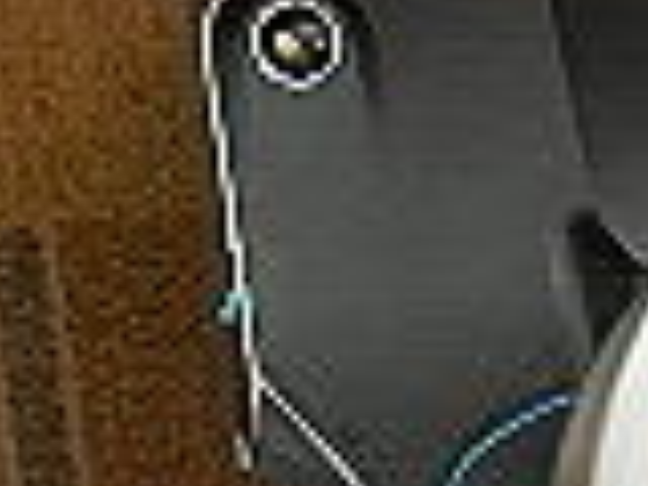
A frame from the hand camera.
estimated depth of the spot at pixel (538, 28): 46.1 centimetres.
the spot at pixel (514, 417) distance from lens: 43.3 centimetres.
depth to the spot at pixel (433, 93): 45.2 centimetres.
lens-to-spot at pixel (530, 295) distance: 44.3 centimetres.
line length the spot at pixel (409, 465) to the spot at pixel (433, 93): 22.5 centimetres.
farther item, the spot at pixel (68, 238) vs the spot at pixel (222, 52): The spot at pixel (68, 238).
